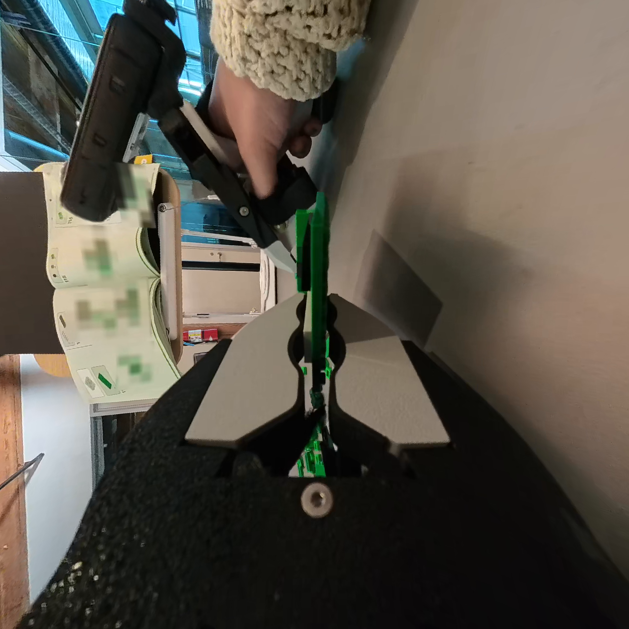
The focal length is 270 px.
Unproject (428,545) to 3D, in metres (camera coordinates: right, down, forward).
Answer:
(0.019, 0.038, 0.044)

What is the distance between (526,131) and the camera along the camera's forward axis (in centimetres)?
7.0

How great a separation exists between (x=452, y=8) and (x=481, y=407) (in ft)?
0.432

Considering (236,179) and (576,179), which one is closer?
(576,179)

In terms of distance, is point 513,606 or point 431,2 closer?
point 513,606

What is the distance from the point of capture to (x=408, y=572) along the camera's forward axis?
4.1 centimetres

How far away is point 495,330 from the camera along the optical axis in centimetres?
7.8

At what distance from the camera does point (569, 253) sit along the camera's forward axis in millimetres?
61

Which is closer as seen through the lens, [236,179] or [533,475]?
[533,475]

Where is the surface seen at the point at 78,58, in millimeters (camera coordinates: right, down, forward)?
(-3315, -3585, 3721)

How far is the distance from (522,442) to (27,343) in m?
0.626

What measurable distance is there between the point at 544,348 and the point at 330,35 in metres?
0.167

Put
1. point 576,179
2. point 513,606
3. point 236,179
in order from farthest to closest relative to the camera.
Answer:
point 236,179
point 576,179
point 513,606

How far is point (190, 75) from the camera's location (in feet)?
15.297

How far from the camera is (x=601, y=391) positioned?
0.056 meters

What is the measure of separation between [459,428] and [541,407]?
0.021 meters

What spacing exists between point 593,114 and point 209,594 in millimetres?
114

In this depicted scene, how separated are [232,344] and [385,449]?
0.059m

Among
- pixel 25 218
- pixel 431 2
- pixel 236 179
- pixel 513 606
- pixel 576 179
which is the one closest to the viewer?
pixel 513 606

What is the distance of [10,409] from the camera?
2987 mm

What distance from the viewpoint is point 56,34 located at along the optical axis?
3264 millimetres

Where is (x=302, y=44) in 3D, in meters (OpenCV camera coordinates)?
(-0.006, -0.135, 0.133)

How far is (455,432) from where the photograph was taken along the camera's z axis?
0.215 feet
